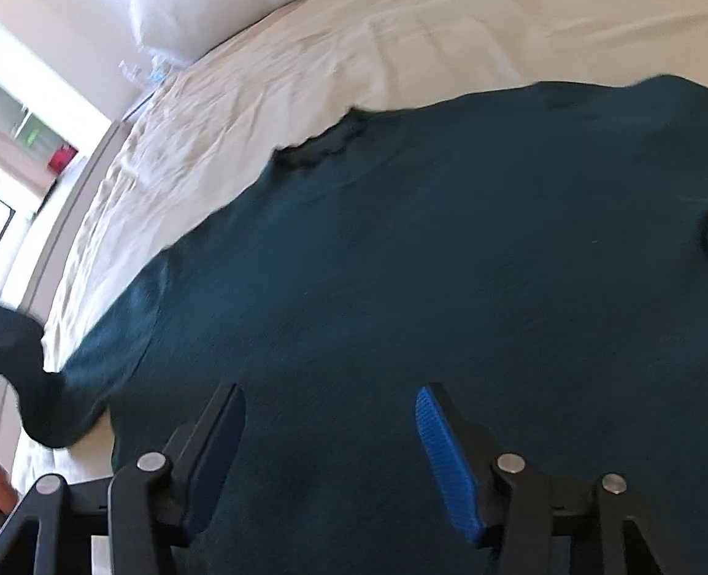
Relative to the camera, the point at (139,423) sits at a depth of twenty-seven centimetres.
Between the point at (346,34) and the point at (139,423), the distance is fifty-nine centimetres.
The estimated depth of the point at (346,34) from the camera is fifty centimetres.
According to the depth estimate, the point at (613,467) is twelve centimetres from the camera.
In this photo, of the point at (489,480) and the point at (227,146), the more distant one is the point at (227,146).
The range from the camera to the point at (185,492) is seven centimetres.
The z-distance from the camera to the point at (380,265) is twenty-four centimetres.
